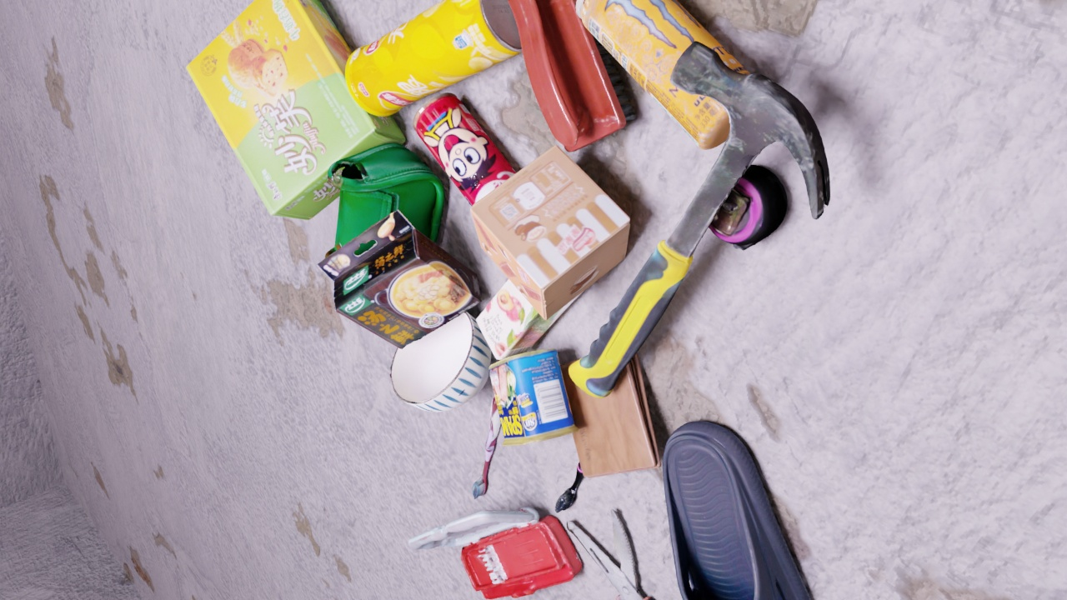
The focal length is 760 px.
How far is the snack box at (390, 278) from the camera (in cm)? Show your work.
Edges: (345, 316), (444, 250)
Actual size across the view ≈ 12.3 cm
Size in the image = sqrt((444 - 345)^2 + (316 - 250)^2) = 119 px
Depth = focal length * actual size / size in the image = 760 * 12.3 / 119 = 78.6 cm
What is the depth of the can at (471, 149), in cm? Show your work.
Edges: (427, 103), (494, 189)
Actual size across the view ≈ 10.3 cm
Size in the image = sqrt((494 - 427)^2 + (189 - 103)^2) = 109 px
Depth = focal length * actual size / size in the image = 760 * 10.3 / 109 = 71.8 cm
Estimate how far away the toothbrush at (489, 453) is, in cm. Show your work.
Edges: (497, 404), (475, 498)
Actual size across the view ≈ 11.2 cm
Size in the image = sqrt((497 - 475)^2 + (498 - 404)^2) = 97 px
Depth = focal length * actual size / size in the image = 760 * 11.2 / 97 = 87.8 cm
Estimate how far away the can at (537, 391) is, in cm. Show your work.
Edges: (523, 353), (541, 440)
Actual size across the view ≈ 8.7 cm
Size in the image = sqrt((541 - 523)^2 + (440 - 353)^2) = 89 px
Depth = focal length * actual size / size in the image = 760 * 8.7 / 89 = 74.3 cm
